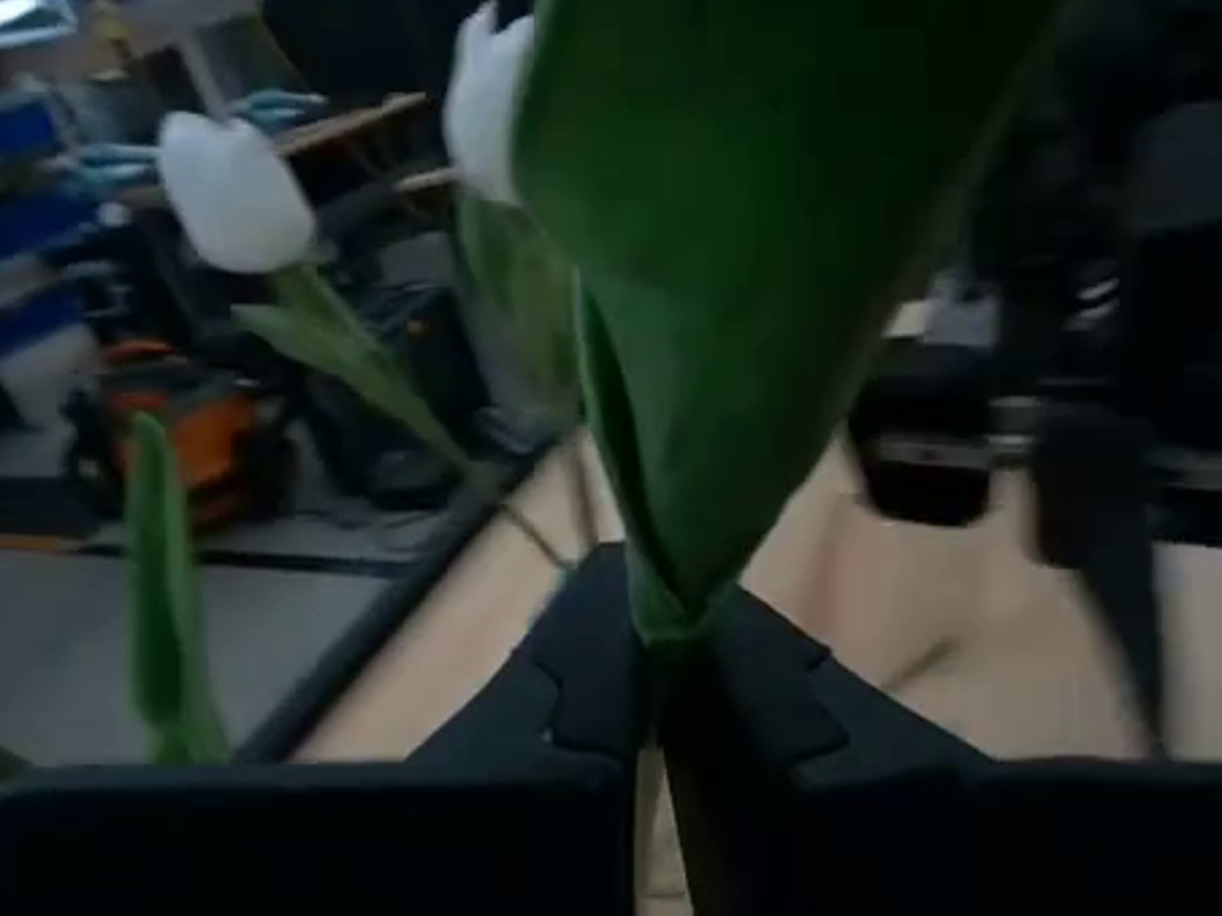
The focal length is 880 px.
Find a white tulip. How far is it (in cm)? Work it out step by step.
Position in the image: (231, 185)
Endpoints: (192, 115), (275, 270)
Apparent size = sqrt((275 - 192)^2 + (270 - 115)^2) = 176 px
Physical size ≈ 4.8 cm
Depth = focal length * physical size / apparent size = 880 * 4.8 / 176 = 24.0 cm
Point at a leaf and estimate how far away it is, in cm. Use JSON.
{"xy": [773, 79], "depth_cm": 5.4}
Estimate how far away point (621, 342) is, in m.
0.068
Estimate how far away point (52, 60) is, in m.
4.223
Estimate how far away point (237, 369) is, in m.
2.889
